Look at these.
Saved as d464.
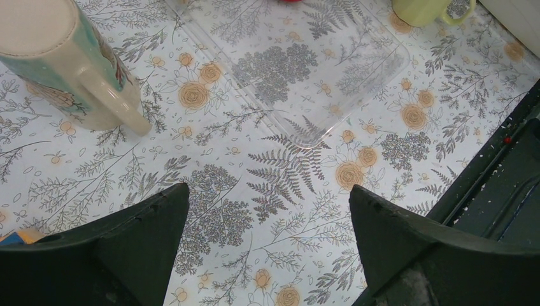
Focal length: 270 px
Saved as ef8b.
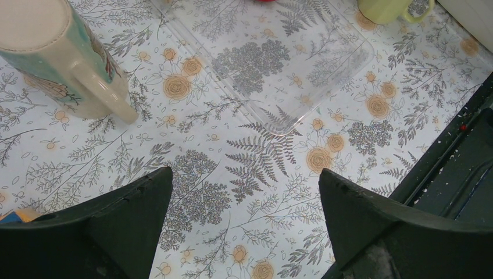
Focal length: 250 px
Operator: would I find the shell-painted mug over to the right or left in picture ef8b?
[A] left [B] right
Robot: [A] left
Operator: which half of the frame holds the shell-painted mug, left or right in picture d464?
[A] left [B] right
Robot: [A] left
